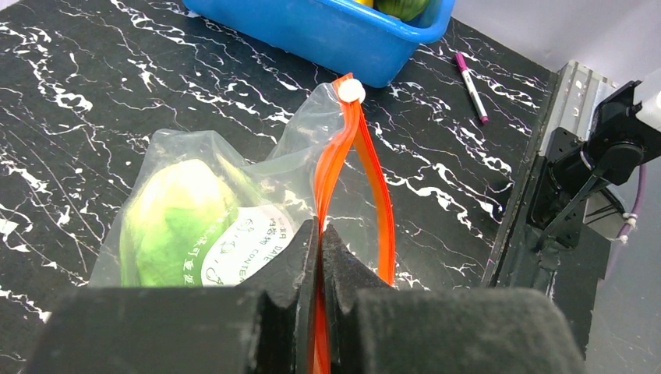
[INFO] farther object (the spot at (17, 277) | the spot at (639, 296)): The spot at (639, 296)
[INFO] farther object (the spot at (439, 270) | the spot at (412, 163)): The spot at (412, 163)
[INFO] farther object (the spot at (386, 149) | the spot at (370, 263)): The spot at (386, 149)
[INFO] the spot at (559, 280) distance to camera: 0.410m
